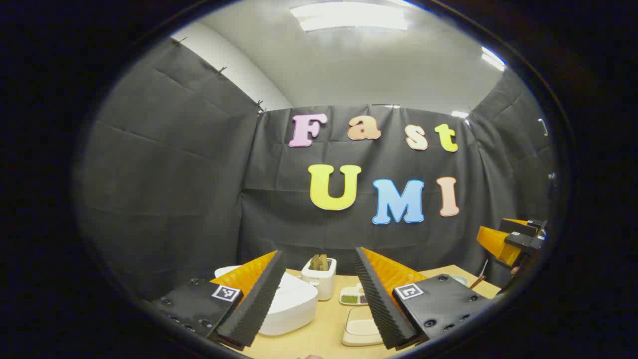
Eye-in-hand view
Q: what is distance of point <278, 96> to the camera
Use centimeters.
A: 259.6 cm.
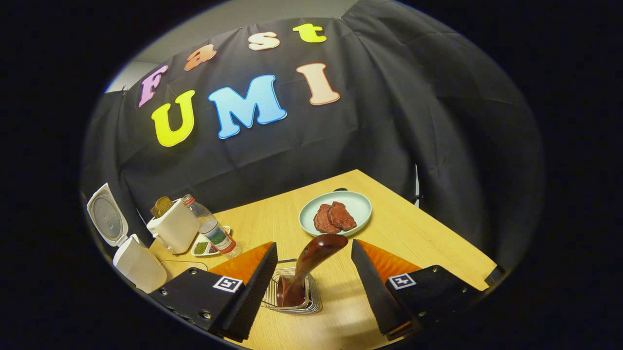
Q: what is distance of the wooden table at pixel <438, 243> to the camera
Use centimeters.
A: 21.0 cm.
